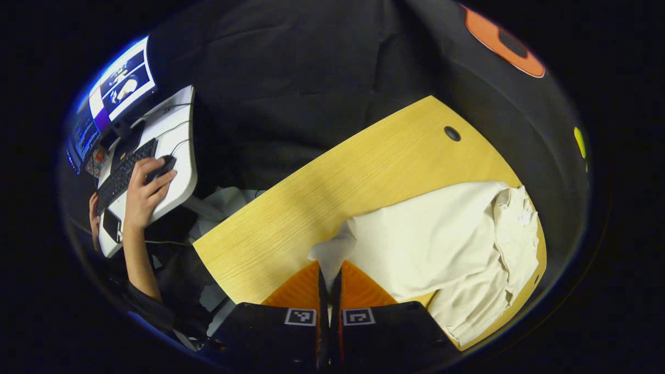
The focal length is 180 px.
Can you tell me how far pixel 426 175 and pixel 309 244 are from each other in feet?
0.833

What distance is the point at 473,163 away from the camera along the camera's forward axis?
0.336m

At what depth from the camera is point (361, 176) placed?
29.4 cm

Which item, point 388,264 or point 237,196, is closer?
point 388,264

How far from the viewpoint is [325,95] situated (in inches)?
25.25

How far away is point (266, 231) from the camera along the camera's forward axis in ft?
0.788

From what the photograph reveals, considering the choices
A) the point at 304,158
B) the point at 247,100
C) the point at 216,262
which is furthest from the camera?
the point at 304,158

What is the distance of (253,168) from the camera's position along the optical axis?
1012 mm

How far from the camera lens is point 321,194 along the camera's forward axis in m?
0.274

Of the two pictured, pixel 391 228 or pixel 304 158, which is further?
pixel 304 158

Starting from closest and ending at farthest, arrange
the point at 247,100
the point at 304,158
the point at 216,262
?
the point at 216,262 → the point at 247,100 → the point at 304,158

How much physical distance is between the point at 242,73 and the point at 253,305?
0.725 meters

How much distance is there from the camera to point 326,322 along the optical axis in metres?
0.061

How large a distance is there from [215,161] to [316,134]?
0.629 m

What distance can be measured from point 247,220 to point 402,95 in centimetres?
75.3

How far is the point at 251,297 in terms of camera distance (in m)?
0.191

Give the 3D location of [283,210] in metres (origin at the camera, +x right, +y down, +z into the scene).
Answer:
(-0.074, 0.041, 0.257)

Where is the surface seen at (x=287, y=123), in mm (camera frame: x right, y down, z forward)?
(-212, -334, 755)

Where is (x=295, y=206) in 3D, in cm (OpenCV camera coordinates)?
(-5.6, 3.4, 26.1)

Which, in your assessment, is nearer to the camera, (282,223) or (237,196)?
(282,223)

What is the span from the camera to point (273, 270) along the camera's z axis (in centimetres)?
21.6

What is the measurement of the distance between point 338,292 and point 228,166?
1.090 meters

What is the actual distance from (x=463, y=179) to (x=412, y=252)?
0.222 meters
